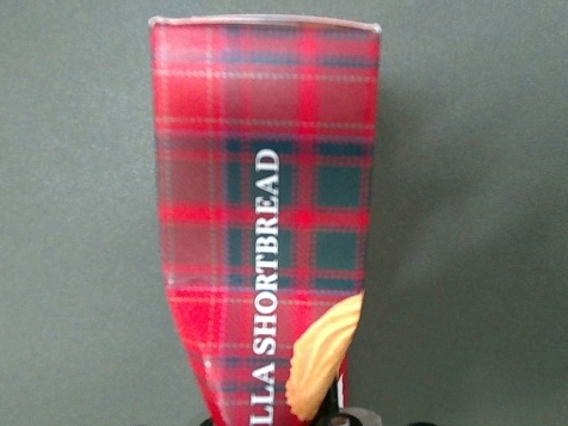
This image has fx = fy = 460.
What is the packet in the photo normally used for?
It is used to hold and protect shortbread until it is eaten.
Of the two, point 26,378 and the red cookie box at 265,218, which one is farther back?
point 26,378
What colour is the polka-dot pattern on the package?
It's not polka-dot; it's red and dark green plaid.
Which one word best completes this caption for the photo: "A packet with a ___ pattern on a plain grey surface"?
Tartan
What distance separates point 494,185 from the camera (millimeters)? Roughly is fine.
about 179 mm
